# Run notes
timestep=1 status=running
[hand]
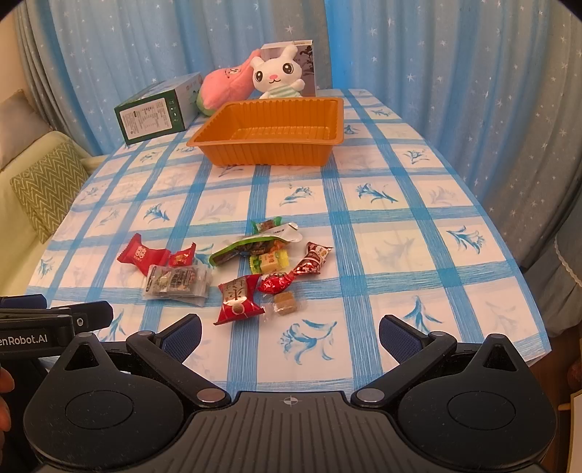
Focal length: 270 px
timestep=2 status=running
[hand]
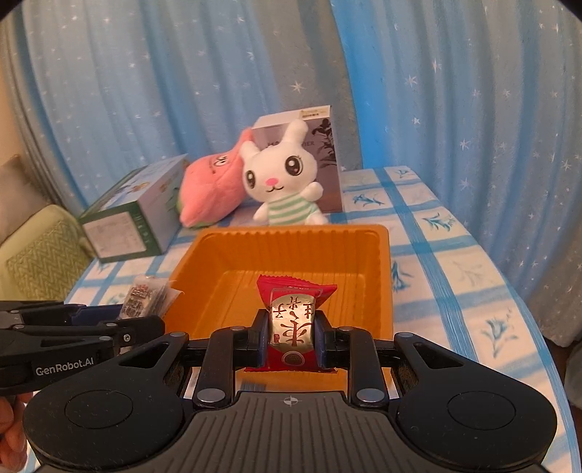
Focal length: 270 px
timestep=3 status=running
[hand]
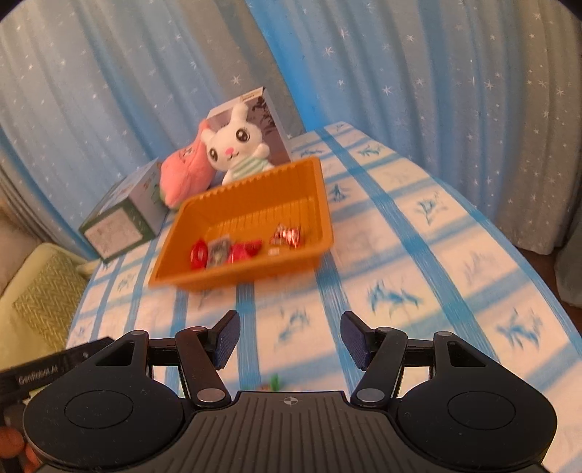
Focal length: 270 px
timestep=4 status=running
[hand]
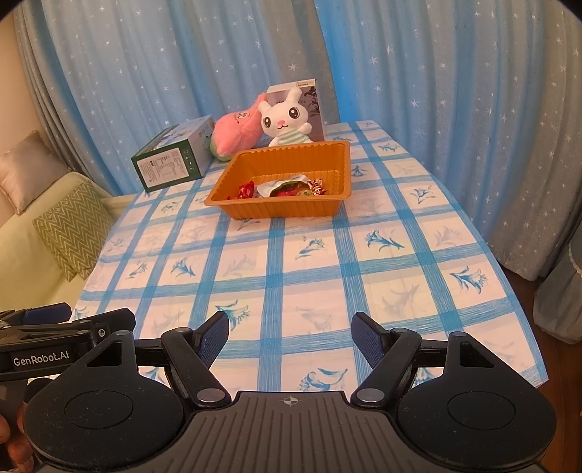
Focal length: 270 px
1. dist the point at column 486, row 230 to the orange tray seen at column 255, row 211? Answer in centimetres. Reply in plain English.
My estimate is 110.0 centimeters.
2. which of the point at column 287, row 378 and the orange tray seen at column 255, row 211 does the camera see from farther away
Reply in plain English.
I think the orange tray seen at column 255, row 211.
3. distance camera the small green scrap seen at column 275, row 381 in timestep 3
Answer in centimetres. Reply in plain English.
Looks like 25.3 centimeters.
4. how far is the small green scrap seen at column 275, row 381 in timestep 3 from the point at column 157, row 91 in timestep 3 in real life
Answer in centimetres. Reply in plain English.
Best guess: 84.8 centimeters.
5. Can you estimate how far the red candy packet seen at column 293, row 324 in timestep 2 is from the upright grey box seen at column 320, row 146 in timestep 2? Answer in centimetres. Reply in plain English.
Close to 36.8 centimeters.
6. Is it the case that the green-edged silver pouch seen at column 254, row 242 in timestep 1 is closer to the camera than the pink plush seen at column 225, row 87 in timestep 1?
Yes.
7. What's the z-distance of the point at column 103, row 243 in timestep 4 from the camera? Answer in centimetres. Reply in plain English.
It's about 114.7 centimeters away.
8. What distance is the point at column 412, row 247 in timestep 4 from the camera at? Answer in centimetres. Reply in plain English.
Looks like 40.1 centimeters.
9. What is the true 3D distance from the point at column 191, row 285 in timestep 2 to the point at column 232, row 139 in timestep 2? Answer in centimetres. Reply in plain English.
roughly 51.0 centimeters
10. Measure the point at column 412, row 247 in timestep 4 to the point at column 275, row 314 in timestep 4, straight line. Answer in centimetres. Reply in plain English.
That's roughly 23.5 centimeters.
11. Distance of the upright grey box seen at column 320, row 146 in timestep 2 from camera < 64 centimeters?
Yes.
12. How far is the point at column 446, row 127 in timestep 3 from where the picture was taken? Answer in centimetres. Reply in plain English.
Around 66.4 centimeters.
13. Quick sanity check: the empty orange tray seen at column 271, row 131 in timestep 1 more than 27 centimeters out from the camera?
Yes.
